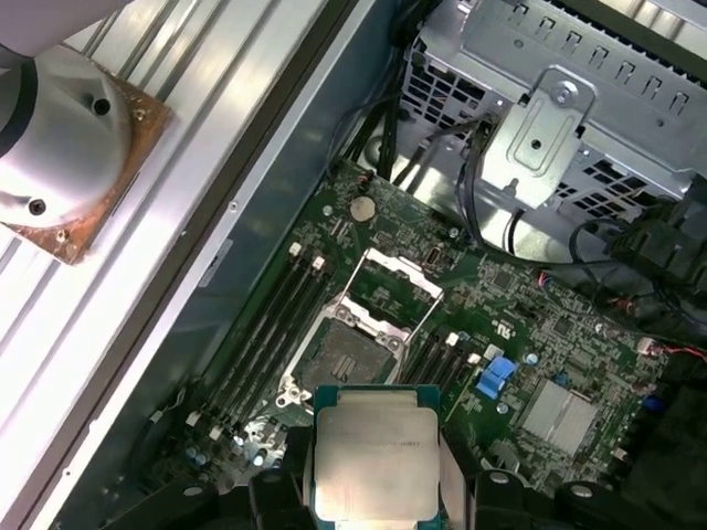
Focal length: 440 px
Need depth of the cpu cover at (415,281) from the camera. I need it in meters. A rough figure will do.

Approximately 0.30 meters.

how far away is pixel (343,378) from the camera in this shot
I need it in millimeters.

Its depth is about 336 millimeters.

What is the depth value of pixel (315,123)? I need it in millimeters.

The camera is 253 millimeters from pixel (315,123).

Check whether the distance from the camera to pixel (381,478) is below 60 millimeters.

No.

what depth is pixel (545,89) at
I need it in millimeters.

About 270 millimeters from the camera.

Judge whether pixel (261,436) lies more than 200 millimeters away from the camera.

Yes.

